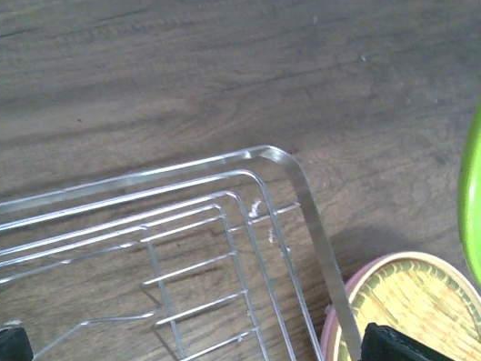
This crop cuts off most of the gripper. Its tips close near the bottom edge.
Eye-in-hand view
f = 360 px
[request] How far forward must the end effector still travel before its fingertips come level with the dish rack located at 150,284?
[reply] 16.1 cm
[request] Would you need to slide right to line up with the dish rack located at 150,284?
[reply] no
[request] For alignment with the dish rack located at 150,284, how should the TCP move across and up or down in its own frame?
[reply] 3.5 cm left, 9.3 cm down
